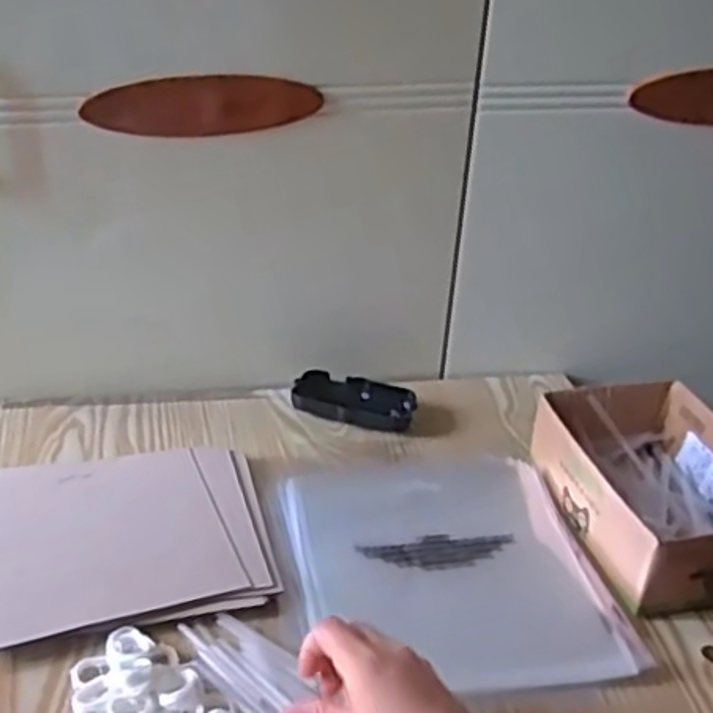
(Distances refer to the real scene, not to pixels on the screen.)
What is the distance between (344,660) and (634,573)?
0.25 m

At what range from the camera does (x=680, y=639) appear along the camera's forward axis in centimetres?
65.7

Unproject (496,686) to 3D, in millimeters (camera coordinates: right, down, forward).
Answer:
(89, 216, 616)

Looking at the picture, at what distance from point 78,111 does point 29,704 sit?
1.457 feet

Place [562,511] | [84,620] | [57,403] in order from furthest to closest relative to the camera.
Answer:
[57,403]
[562,511]
[84,620]

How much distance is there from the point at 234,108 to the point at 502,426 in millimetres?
378

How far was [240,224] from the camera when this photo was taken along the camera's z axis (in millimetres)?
783

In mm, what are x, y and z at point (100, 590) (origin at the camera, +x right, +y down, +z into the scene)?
(-182, 165, 632)

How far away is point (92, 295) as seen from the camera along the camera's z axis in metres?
0.80

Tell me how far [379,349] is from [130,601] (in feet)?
1.18

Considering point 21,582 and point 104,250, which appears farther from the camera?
point 104,250

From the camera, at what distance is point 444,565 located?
0.69 m

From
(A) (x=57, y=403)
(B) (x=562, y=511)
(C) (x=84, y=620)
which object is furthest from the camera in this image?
(A) (x=57, y=403)

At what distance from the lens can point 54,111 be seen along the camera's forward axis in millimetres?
707

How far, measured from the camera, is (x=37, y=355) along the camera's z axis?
2.666 ft

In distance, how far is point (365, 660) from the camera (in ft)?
1.62

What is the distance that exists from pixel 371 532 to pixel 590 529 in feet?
0.54

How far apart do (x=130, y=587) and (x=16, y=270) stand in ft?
1.00

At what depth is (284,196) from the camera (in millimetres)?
775

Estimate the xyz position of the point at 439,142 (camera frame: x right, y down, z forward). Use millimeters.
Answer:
(69, -184, 794)

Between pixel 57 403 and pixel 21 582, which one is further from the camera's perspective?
pixel 57 403

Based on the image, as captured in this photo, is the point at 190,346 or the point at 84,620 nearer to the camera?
the point at 84,620

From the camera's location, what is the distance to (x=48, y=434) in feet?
2.59
